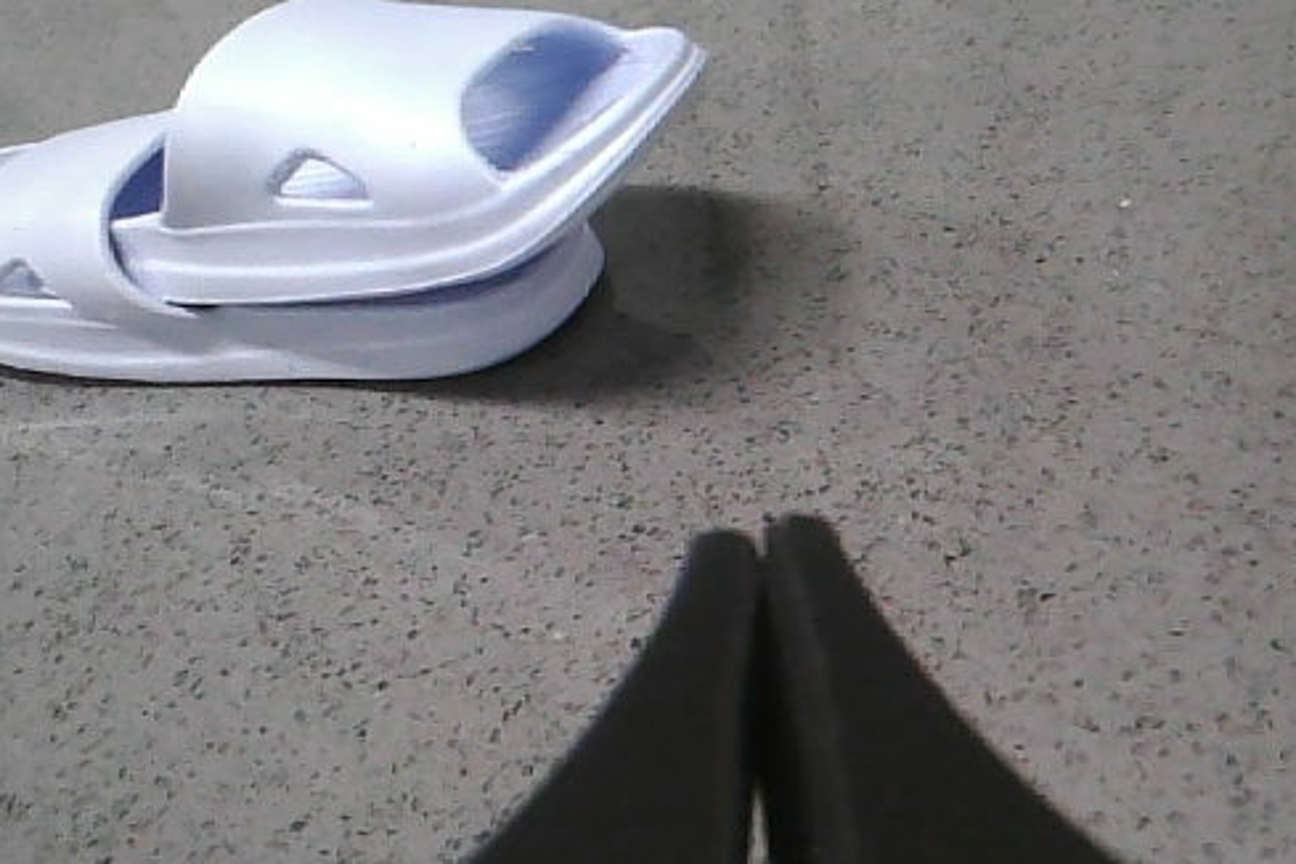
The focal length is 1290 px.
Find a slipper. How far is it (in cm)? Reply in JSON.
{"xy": [364, 149], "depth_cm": 31.5}
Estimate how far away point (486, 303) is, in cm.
35.0
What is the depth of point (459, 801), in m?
0.263
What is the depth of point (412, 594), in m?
0.309
